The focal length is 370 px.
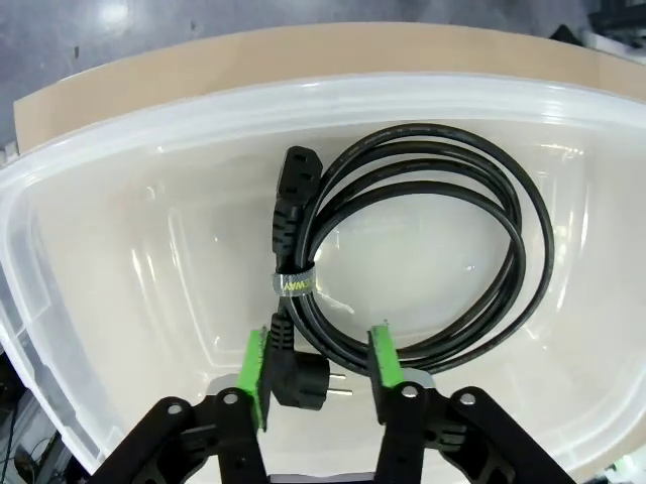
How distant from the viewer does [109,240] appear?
0.623 ft

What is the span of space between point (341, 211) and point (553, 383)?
201 millimetres

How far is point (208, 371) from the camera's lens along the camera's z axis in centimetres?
23.8

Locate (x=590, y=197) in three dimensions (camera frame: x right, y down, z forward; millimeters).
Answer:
(175, -33, 192)

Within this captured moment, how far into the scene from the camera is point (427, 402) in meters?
0.099

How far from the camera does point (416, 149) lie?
0.173 metres

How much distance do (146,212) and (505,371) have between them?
0.265 metres

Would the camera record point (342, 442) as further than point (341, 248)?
Yes

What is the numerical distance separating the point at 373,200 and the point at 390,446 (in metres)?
0.120

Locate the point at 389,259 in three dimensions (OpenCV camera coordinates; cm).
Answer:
(3.9, 0.7, 21.3)

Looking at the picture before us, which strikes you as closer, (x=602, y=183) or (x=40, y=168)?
(x=40, y=168)

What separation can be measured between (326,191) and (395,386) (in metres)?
0.103

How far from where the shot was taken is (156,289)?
212 millimetres

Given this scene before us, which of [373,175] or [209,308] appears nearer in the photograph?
[373,175]

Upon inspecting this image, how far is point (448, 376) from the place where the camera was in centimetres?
24.7

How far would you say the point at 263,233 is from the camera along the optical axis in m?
0.201

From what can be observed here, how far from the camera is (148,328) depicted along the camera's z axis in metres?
0.221

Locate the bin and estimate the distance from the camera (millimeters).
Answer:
[102,202], 177 millimeters
